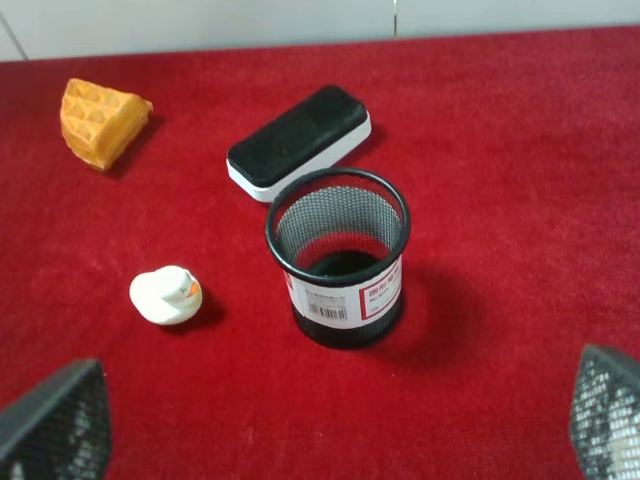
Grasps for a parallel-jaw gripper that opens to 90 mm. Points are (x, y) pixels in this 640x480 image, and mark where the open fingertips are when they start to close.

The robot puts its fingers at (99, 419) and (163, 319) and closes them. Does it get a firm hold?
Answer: No

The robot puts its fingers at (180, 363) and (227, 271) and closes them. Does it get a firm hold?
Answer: No

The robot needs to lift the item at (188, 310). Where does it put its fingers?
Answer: [[122, 290], [210, 316]]

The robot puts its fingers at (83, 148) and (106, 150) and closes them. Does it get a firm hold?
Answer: No

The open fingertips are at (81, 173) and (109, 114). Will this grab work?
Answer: No

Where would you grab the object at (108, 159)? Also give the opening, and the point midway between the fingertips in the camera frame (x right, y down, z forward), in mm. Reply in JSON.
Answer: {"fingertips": [[58, 134], [135, 149]], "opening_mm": 85, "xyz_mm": [-208, -94, 566]}

